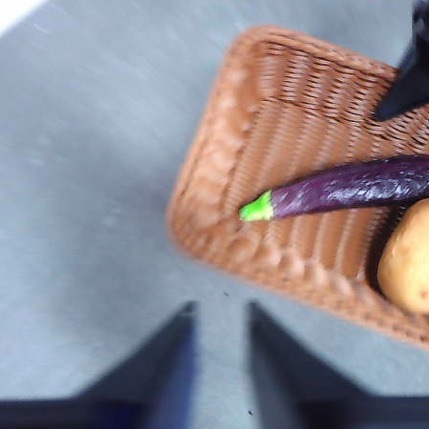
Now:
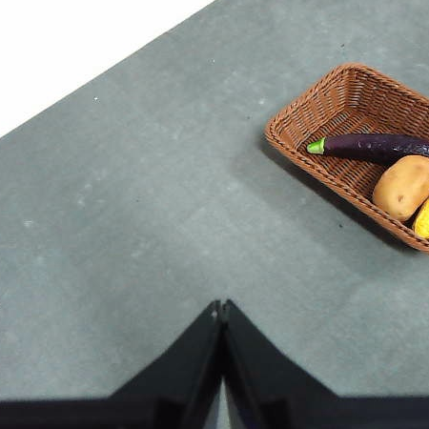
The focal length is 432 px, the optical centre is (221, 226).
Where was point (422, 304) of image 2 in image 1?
out of view
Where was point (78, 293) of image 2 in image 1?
[45, 269]
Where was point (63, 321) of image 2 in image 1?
[32, 303]
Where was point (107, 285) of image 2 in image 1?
[77, 258]
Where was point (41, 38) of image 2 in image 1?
out of view
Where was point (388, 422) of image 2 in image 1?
on the gripper
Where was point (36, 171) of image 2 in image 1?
out of view
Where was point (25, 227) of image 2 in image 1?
out of view
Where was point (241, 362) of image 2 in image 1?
on the gripper
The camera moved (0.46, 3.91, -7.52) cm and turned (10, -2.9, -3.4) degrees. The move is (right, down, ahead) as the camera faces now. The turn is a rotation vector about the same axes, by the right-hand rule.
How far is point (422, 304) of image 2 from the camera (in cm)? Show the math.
Match in image 1: out of view, so can't triangulate
Depth by eye ≈ 51.5 cm
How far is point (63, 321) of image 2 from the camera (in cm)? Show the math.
Match in image 1: (32, 303)
Lens distortion: small
With the camera's turn undone = (32, 303) rotated by (-10, 2.9, 3.4) degrees = (43, 370)
Parallax in y = 370 − 321 = 49 px
Pixels from centre = 370 − 226 = 144 px
Depth = (focal length × move down − pixels from centre × move ahead) / parallax = (432 × 3.91 − 144 × (-7.52)) / 49 = (1689.12 − (-1082.88)) / 49 = 2772 / 49 = 56.6 cm
